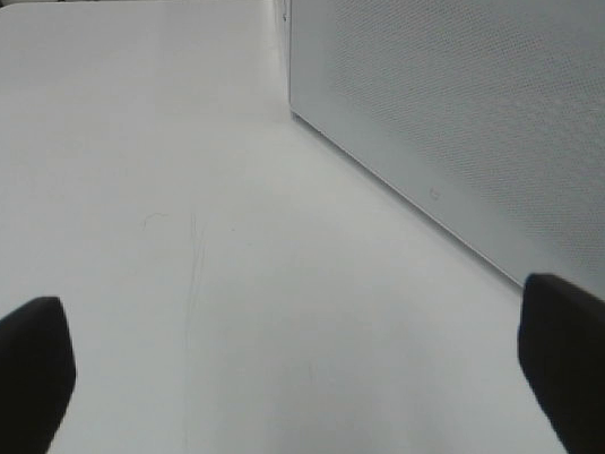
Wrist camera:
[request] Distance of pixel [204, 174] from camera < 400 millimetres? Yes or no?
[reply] No.
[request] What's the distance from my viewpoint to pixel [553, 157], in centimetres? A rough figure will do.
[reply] That's 34 centimetres.
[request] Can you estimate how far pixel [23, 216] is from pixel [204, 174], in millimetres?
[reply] Close to 153 millimetres.
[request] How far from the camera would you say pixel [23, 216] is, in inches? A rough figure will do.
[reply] Pixel [23, 216] sits about 18 inches away.
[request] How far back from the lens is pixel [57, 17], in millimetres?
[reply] Pixel [57, 17] sits about 655 millimetres away.
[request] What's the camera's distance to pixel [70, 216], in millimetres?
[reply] Close to 470 millimetres.
